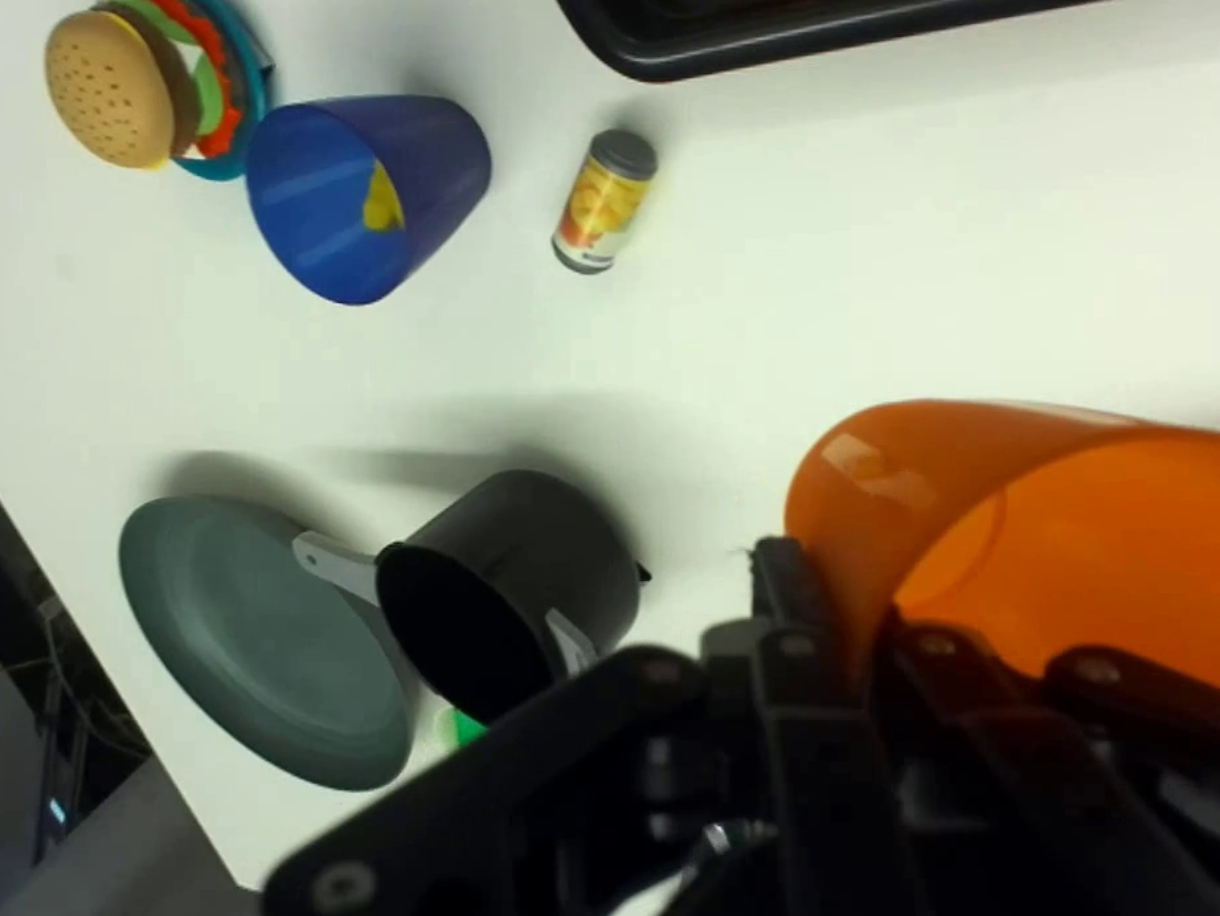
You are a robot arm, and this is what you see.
The estimated length of the small can is 2 inches.
The small can is roughly 1 inch across.
To grasp the dark blue cup at [291, 174], the gripper must open about 4 inches.
The distance between the lens and the small can is 14 inches.
A straight line from the orange cup at [1056, 527] to the small can at [621, 163] would be 9 inches long.
